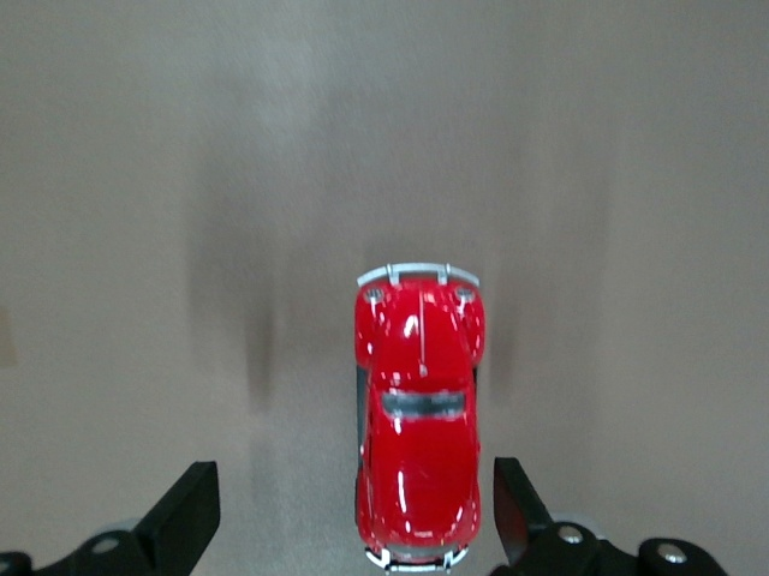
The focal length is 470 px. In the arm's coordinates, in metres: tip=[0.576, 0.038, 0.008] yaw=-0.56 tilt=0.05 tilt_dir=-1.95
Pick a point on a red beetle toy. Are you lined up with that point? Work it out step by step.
Red beetle toy: pixel (419, 432)
Going straight down, the gripper lands at: (359, 469)
Error right in the picture ≈ 0.021 m
Error up in the picture ≈ 0.020 m
Picture right, in the arm's axes = (cos(yaw), sin(yaw)) = (cos(-0.56), sin(-0.56)) = (0.847, -0.531)
Picture up, in the arm's axes = (-sin(yaw), cos(yaw)) = (0.531, 0.847)
Move = error right · picture right + error up · picture up = 0.021 · (0.847, -0.531) + 0.020 · (0.531, 0.847) = (0.028, 0.006) m
Goal = tip + move = (0.576, 0.038) + (0.028, 0.006) = (0.604, 0.044) m
Length of the move = √(0.028² + 0.006²) = 0.029 m
Lined up (within 0.02 m)? 0.029 ≥ 0.02, so no
